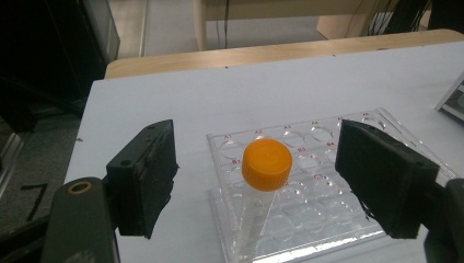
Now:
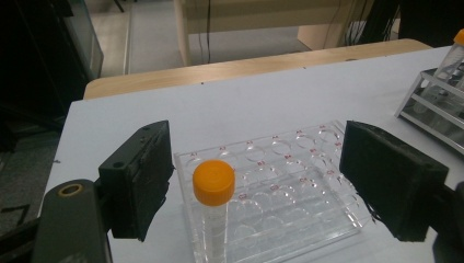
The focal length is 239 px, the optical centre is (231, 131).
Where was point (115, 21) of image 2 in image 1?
[132, 7]
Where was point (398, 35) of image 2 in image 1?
[428, 27]
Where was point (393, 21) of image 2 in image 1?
[423, 13]
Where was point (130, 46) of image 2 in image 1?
[146, 32]
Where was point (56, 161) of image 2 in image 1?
[78, 139]
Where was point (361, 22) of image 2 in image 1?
[387, 13]
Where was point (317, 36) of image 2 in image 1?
[339, 27]
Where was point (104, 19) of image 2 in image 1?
[121, 4]
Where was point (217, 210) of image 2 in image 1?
[266, 197]
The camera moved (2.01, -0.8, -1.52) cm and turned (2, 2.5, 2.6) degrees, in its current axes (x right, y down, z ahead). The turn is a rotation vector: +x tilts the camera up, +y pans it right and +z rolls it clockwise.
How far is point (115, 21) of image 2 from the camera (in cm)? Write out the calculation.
Match in image 1: (132, 7)
Lens distortion: small
With the camera's turn undone = (132, 7) rotated by (-2, -2.5, -2.6) degrees = (116, 20)
Parallax in x = 116 - 115 = 1 px, too small to triangulate
Estimated depth ≈ 269.6 cm
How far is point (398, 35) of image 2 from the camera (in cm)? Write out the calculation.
Match in image 1: (428, 27)
Lens distortion: small
With the camera's turn undone = (428, 27) rotated by (-2, -2.5, -2.6) degrees = (404, 32)
Parallax in x = 404 - 398 = 6 px, too small to triangulate
Estimated depth ≈ 137.2 cm
